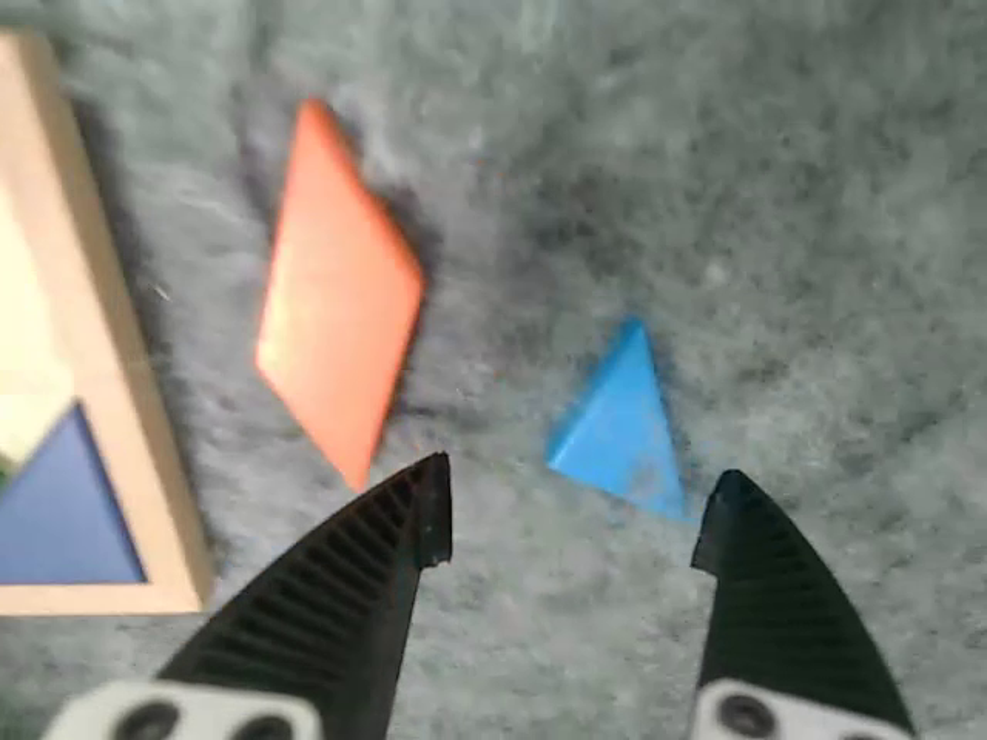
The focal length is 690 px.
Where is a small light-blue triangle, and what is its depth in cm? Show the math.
Location: (620, 424)
Edges: (550, 442), (665, 417)
Size in the image = sqrt((665 - 550)^2 + (442 - 417)^2) = 118 px
Real size: about 2.4 cm
Depth = focal length * real size / size in the image = 690 * 2.4 / 118 = 14.0 cm
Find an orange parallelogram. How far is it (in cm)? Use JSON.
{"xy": [336, 301], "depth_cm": 12.0}
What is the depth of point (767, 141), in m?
0.115
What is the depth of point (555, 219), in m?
0.121
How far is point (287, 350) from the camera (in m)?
0.125
